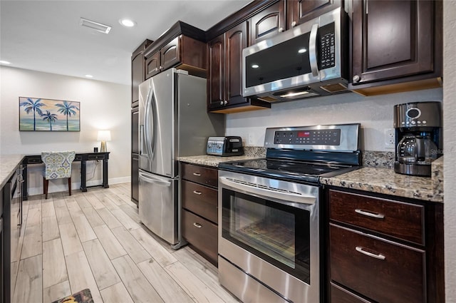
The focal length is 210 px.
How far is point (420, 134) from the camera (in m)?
1.07
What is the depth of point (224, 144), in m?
2.22
